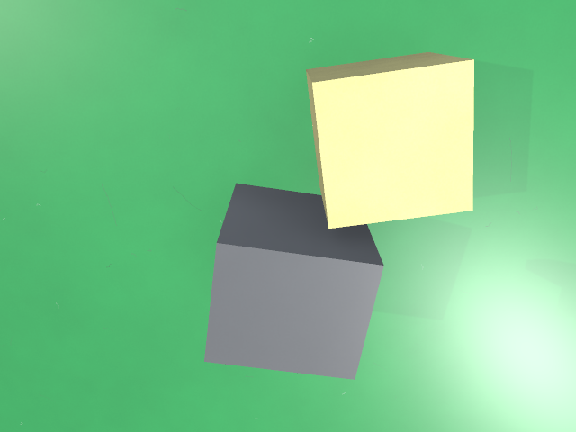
The cube near (x=393, y=138) and the block near (x=290, y=286): distance? Roughly is fine.
Answer: Around 7cm.
What's the camera's distance to the block near (x=290, y=286)? Roughly is fine.
Answer: Around 18cm.
Point (x=380, y=301) nearer to the lens than the cube near (x=393, y=138)?
Answer: No.
From where the camera is, is point (x=295, y=391) the more distant one compared to point (x=166, y=26)?
Answer: Yes.
Kindly provide the distance between point (x=174, y=124) and point (x=315, y=298). Roughly is fine.
Answer: Around 11cm.
